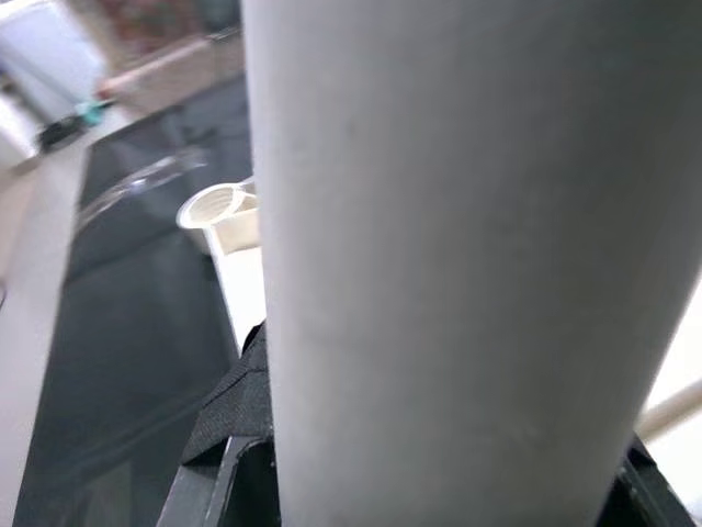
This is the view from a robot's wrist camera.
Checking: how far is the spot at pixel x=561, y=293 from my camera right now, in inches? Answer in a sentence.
From the lens, the spot at pixel x=561, y=293 is about 1.7 inches away.
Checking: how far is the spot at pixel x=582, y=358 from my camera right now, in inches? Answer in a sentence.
From the lens, the spot at pixel x=582, y=358 is about 1.9 inches away.
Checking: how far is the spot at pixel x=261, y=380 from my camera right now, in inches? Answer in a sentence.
From the lens, the spot at pixel x=261, y=380 is about 2.8 inches away.
